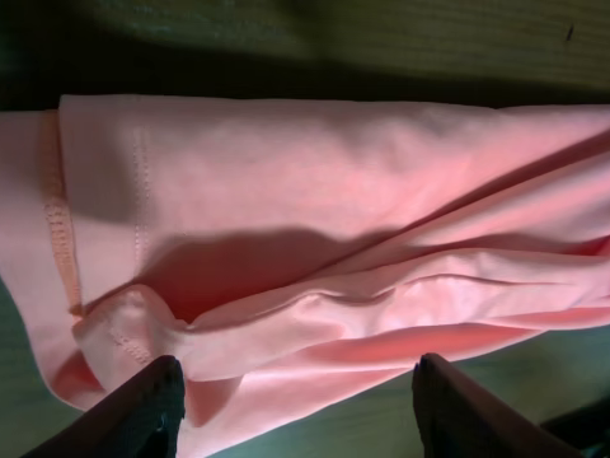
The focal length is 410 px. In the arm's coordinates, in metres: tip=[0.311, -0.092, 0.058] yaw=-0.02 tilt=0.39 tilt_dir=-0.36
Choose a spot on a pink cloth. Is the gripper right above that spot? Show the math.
Pink cloth: at (294, 242)
Going straight down, the gripper lands at: (241, 253)
Gap right in the picture ≈ 0.018 m
Gap up in the picture ≈ -0.001 m
Picture right, in the arm's axes = (cos(yaw), sin(yaw)) = (cos(-0.02), sin(-0.02)) = (1.000, -0.020)
Picture up, in the arm's axes = (-sin(yaw), cos(yaw)) = (0.020, 1.000)
Move = gap right × picture right + gap up × picture up = 0.018 × (1.000, -0.020) + (-0.001) × (0.020, 1.000) = (0.018, -0.001) m
Goal = tip + move = (0.311, -0.092) + (0.018, -0.001) = (0.329, -0.093) m
Length of the move = √(0.018² + (-0.001)²) = 0.018 m
Lined up (within 0.02 m)? 0.018 < 0.02, so yes
